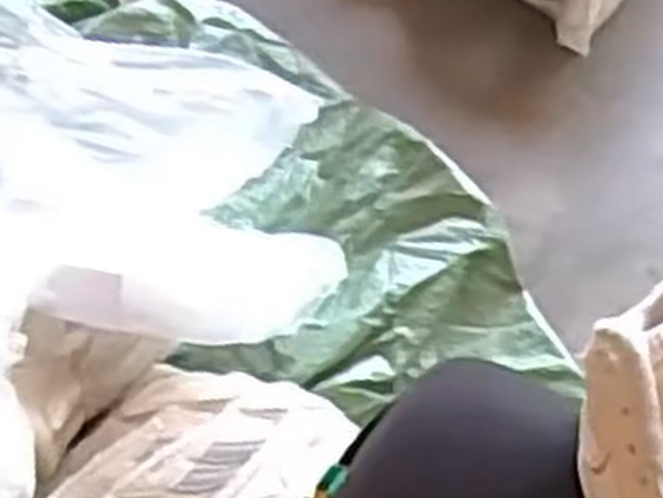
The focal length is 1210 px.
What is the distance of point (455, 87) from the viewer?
3.784ft

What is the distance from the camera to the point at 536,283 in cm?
97.9

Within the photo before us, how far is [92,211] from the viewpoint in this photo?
87.2 cm

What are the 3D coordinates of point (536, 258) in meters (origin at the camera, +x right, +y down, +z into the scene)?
(0.171, 0.008, 1.001)

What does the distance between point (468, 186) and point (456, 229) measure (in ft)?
0.13

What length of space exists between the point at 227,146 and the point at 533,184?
30.1cm

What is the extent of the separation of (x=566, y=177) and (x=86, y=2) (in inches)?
21.59

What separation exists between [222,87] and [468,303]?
0.27m

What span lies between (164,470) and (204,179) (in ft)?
0.68

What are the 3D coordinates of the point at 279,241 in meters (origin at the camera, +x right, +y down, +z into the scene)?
(-0.038, -0.006, 0.939)

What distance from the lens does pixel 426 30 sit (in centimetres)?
121.1

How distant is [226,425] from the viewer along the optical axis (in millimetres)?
833

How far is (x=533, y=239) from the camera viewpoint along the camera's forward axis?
1.02m

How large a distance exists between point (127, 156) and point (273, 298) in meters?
0.16

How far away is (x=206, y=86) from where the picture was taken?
0.86 m

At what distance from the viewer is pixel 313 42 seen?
1215mm

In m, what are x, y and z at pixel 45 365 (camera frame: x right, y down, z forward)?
(-0.189, 0.077, 0.858)

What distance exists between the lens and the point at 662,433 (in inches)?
13.98
